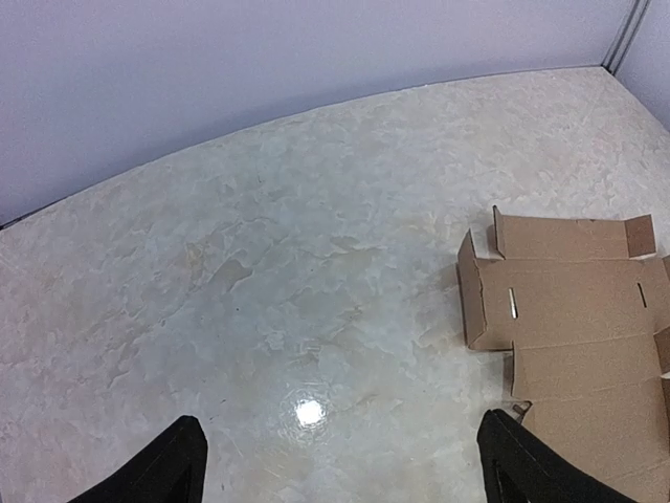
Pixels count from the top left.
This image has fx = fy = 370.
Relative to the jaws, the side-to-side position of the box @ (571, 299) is 24 centimetres right.
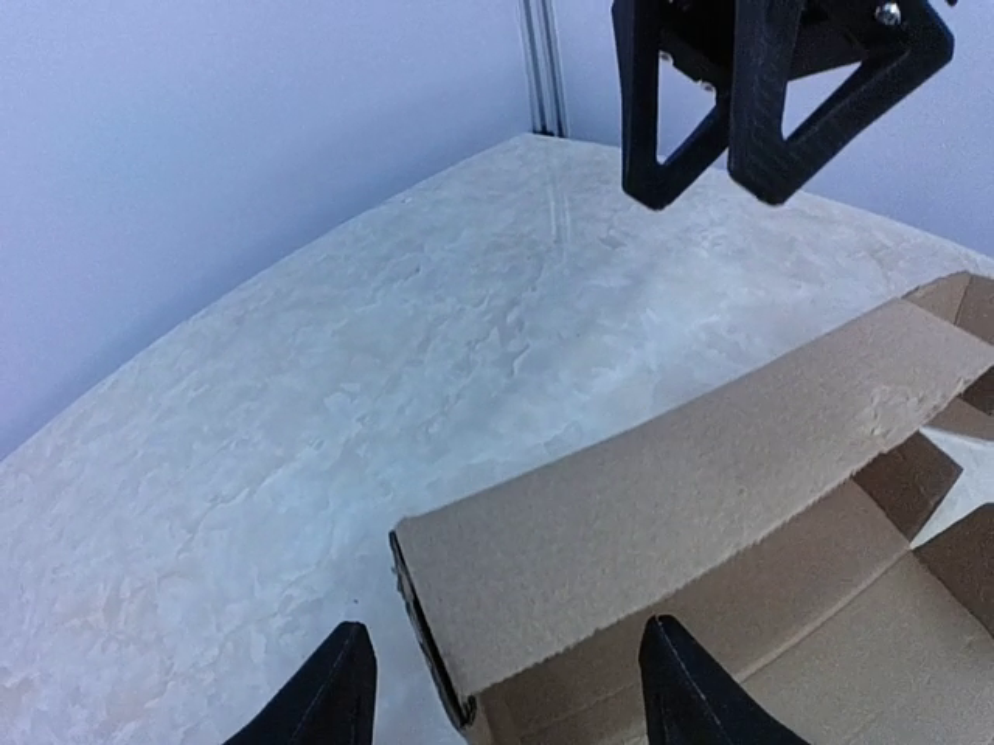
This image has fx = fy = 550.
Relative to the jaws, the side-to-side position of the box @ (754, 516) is 5 centimetres right.
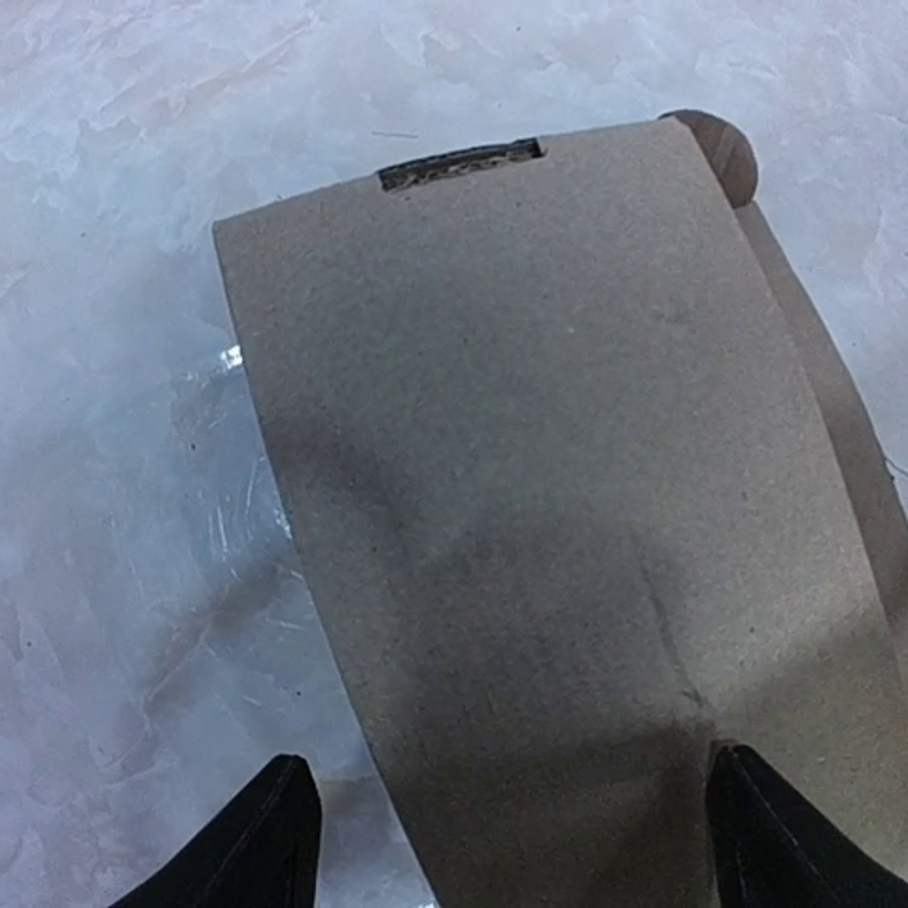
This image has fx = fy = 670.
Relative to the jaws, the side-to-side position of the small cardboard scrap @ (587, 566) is 1 centimetre right.
